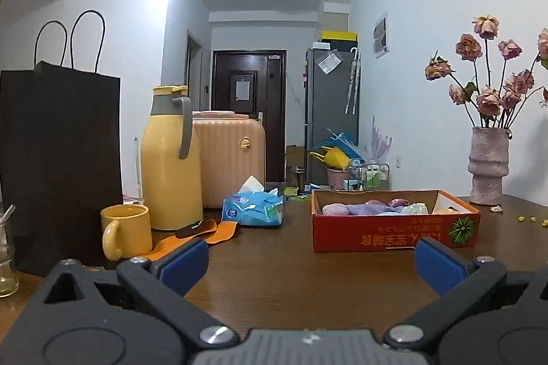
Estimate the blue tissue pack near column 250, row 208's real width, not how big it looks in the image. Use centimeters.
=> Something like 7.8 centimeters.
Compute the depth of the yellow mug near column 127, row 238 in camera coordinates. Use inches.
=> The yellow mug near column 127, row 238 sits about 18.8 inches away.
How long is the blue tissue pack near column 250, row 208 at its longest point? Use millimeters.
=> 135 millimeters end to end.
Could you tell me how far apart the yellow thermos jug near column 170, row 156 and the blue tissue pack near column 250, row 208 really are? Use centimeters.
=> Looks like 20.9 centimeters.
